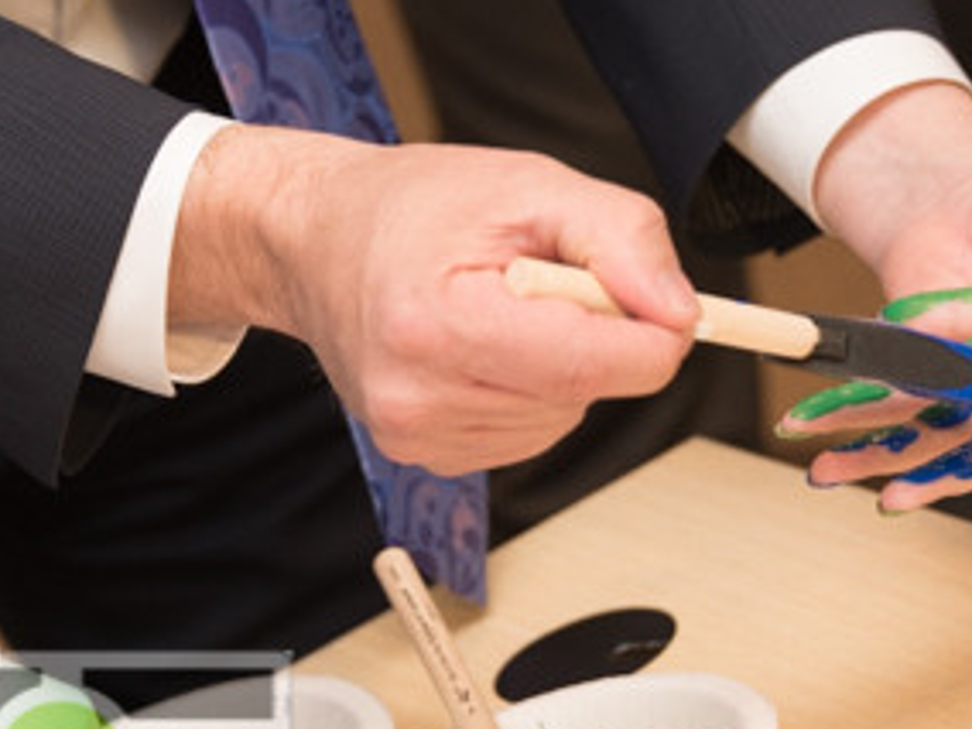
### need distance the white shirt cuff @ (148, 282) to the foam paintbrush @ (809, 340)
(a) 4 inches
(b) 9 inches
b

